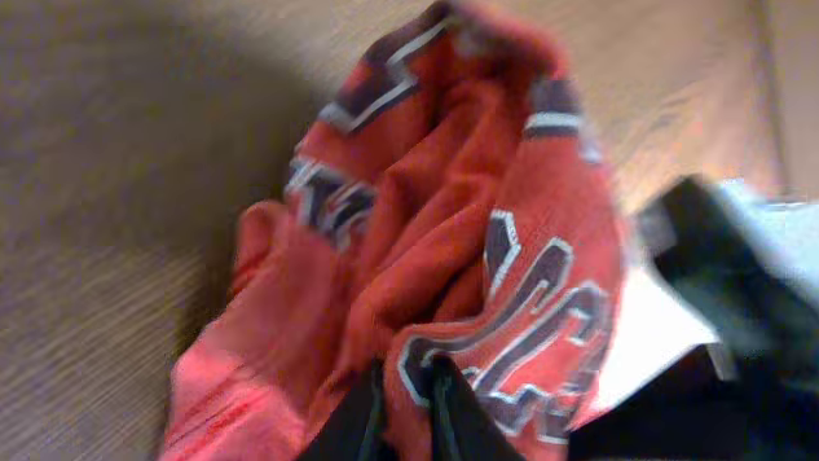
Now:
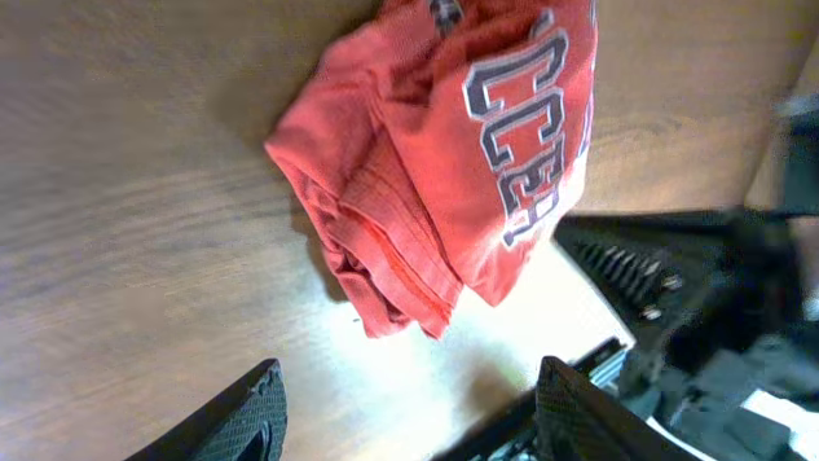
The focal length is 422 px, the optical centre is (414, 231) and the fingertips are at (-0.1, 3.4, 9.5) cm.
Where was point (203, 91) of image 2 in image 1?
out of view
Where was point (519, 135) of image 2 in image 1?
[540, 364]
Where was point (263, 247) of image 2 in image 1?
out of view
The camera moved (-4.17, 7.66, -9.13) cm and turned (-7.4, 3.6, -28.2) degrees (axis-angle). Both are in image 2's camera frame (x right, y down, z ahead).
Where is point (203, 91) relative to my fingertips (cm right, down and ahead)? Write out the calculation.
Match in image 1: out of view, so can't triangulate
Estimated depth: about 18.2 cm
Right of the camera = (x - centre x) * depth / focal length = (203 - 414) * 18.2 / 422 = -9.1 cm
Down from the camera = (y - centre y) * depth / focal length = (91 - 231) * 18.2 / 422 = -6.0 cm
From the fingertips = (right, down, depth) - fingertips = (-9.1, -6.0, 18.2) - (-0.1, 3.4, 9.5) = (-9.0, -9.4, 8.7) cm
Is that point where the fingertips would close? no
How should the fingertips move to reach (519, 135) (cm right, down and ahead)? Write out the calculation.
Match in image 1: (540, 364)
Lens distortion: small
Corrected for the turn = (540, 364) rotated by (7.4, -3.6, 28.2) degrees = (448, 342)
Parallax in y = 342 - 135 = 207 px
Pixels from centre = 342 - 231 = 111 px
Depth = (focal length * move down - pixels from centre * move ahead) / parallax = (422 * 7.66 - 111 * (-9.13)) / 207 = (3232.52 - (-1013.43)) / 207 = 4245.95 / 207 = 20.5 cm
Right of the camera = (x - centre x) * depth / focal length = (519 - 414) * 20.5 / 422 = 5.1 cm
Down from the camera = (y - centre y) * depth / focal length = (135 - 231) * 20.5 / 422 = -4.7 cm
From the fingertips = (right, down, depth) - fingertips = (5.1, -4.7, 20.5) - (-0.1, 3.4, 9.5) = (5.2, -8.1, 11.0) cm
Is that point where the fingertips would close? no
